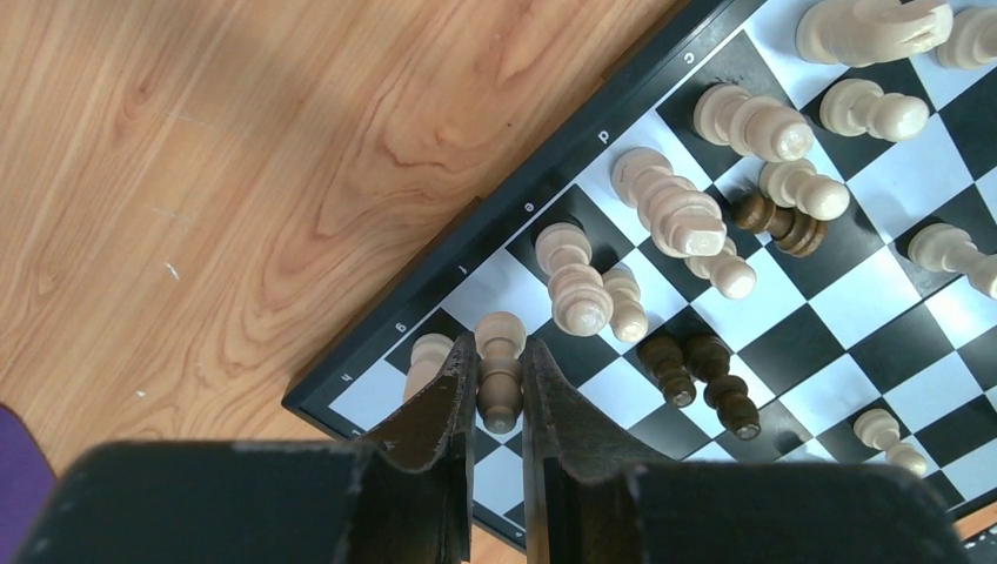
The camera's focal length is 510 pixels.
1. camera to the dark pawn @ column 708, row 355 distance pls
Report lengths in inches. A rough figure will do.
Approximately 7 inches.
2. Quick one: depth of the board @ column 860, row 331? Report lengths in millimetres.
Approximately 193 millimetres.
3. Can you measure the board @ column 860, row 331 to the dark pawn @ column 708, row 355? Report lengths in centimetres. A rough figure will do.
Approximately 6 centimetres.
